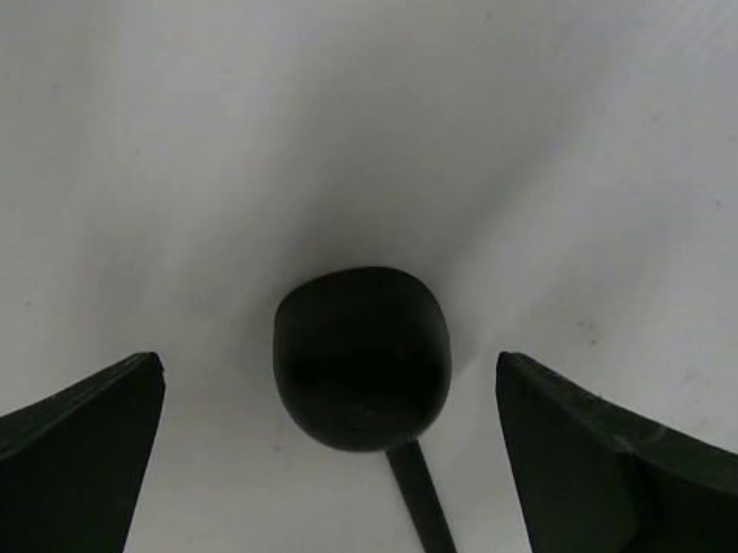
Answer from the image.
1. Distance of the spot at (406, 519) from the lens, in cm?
19.9 cm
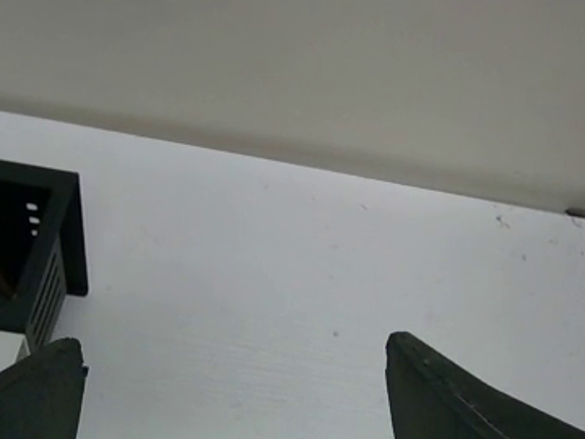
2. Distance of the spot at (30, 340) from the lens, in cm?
32.6 cm
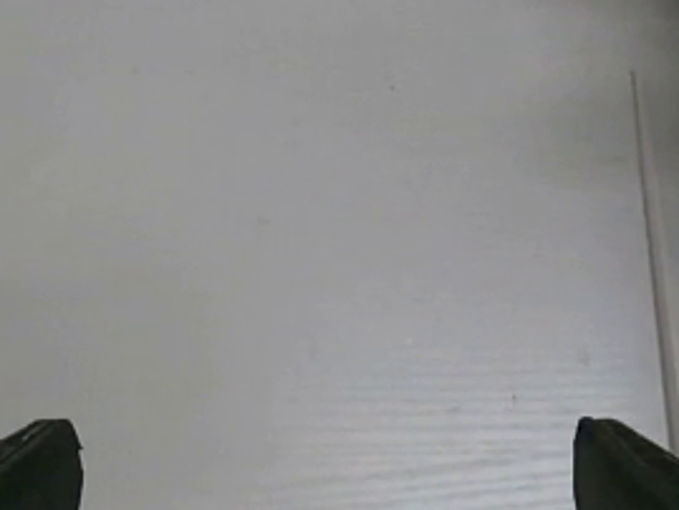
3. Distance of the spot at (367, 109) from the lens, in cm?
40.1 cm
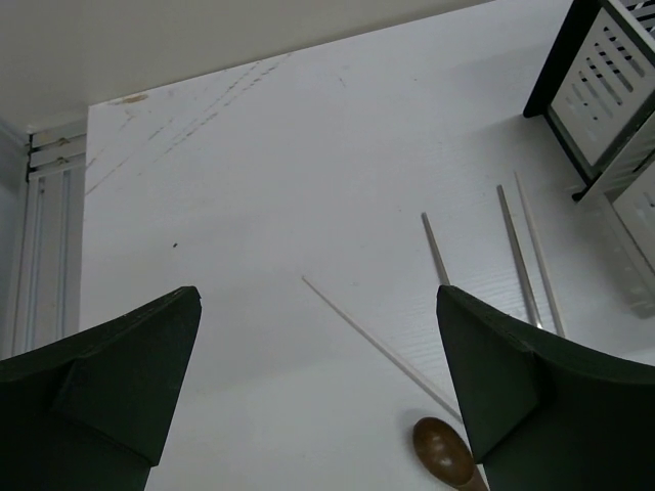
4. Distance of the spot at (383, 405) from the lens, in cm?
30.0 cm
